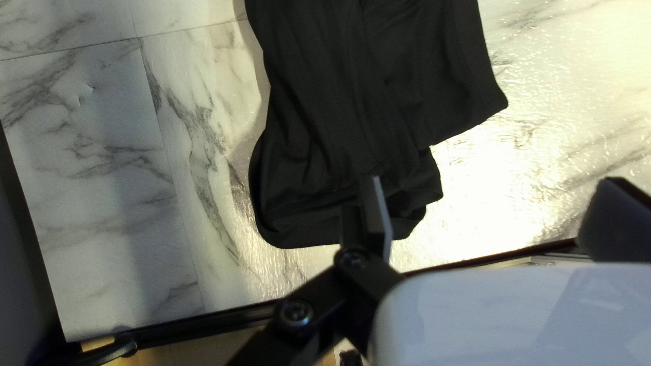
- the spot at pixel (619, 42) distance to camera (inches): 16
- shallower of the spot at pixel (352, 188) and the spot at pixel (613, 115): spot at pixel (352, 188)
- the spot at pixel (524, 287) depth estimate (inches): 3
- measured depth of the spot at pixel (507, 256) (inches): 17
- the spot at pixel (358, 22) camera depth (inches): 15
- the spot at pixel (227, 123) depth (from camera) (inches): 16
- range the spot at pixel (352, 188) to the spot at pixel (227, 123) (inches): 6
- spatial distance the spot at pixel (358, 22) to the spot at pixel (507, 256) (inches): 13
